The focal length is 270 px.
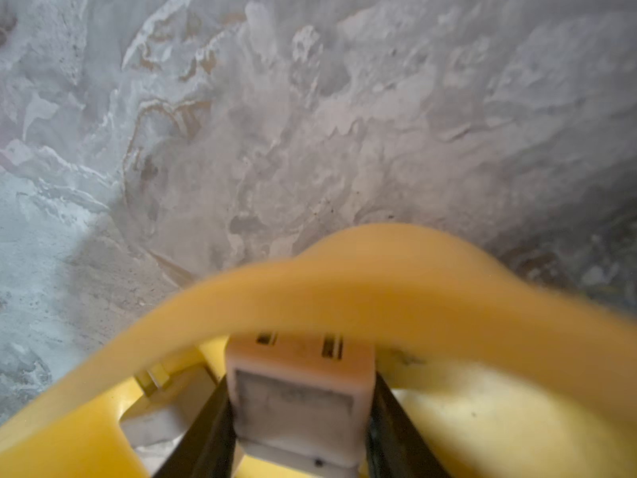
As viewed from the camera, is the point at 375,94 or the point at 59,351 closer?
the point at 375,94

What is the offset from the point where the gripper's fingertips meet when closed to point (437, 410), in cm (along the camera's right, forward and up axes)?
(4.5, 0.0, -0.6)

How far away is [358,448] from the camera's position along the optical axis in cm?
7.3

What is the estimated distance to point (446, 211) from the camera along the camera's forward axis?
8.0 centimetres

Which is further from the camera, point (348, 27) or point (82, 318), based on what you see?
point (82, 318)

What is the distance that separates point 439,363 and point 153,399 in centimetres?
11.2

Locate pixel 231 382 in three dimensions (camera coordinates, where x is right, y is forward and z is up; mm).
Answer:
(-24, 74, -37)

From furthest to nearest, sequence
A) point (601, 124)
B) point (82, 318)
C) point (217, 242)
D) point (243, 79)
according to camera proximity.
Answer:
point (82, 318) → point (217, 242) → point (243, 79) → point (601, 124)

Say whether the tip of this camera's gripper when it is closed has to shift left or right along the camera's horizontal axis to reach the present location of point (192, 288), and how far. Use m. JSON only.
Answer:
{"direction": "left", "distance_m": 0.054}

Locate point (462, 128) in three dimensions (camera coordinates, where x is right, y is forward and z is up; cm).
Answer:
(3.9, 7.3, 2.8)

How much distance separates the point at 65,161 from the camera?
128mm

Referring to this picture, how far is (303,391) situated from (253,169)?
0.069 meters

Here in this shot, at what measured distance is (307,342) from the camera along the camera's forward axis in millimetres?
76

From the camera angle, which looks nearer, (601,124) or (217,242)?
(601,124)

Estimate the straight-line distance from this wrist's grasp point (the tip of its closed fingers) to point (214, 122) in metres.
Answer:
0.096

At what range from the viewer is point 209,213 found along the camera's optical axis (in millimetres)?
108

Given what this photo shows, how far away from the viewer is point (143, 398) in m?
0.113

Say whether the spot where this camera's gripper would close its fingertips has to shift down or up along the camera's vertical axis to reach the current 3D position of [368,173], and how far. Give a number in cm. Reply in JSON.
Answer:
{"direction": "up", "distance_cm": 6.9}

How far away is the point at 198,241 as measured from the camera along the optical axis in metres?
0.114

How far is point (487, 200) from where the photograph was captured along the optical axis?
0.249 ft

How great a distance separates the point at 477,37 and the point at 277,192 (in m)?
0.069

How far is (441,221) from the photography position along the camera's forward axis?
81mm

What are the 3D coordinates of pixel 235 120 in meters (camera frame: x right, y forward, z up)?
(-0.030, 0.094, 0.039)

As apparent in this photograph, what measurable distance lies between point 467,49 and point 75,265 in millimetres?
204

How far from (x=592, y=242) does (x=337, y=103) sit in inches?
2.98

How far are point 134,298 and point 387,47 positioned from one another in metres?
0.155

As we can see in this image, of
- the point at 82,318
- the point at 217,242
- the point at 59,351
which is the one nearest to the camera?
the point at 217,242
